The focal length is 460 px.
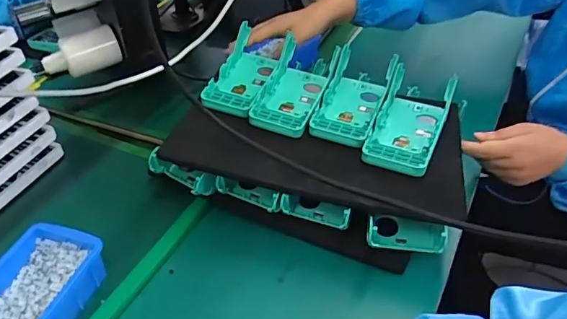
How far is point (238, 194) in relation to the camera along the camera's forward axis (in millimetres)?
581

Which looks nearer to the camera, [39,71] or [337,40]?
[39,71]

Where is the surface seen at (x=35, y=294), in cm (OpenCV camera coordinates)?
(-25.9, 14.2, 46.0)

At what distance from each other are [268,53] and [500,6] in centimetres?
39.0

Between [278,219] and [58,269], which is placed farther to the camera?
[278,219]

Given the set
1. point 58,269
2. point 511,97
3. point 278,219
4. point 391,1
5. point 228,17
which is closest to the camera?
point 58,269

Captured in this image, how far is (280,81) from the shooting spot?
0.668 metres

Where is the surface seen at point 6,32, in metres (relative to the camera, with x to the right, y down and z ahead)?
(-0.362, -0.166, 0.569)

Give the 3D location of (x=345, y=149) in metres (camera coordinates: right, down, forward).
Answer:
(0.075, -0.013, 0.583)

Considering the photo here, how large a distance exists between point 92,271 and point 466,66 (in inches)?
34.72

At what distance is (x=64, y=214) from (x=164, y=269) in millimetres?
190

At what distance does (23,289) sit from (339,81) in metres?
0.495

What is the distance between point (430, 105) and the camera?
65.6cm

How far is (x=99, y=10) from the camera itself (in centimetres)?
81.0

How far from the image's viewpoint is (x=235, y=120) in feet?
1.978

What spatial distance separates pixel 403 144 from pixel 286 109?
15.7cm

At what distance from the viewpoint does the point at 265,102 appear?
0.627 m

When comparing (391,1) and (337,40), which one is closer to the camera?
(391,1)

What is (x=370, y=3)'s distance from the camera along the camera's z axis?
0.722 meters

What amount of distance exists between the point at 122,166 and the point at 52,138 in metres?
0.111

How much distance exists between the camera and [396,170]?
1.780 feet

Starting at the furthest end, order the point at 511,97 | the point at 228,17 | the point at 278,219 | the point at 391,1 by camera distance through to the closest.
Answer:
the point at 511,97 > the point at 228,17 > the point at 391,1 > the point at 278,219

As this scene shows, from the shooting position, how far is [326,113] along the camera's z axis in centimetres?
62.3
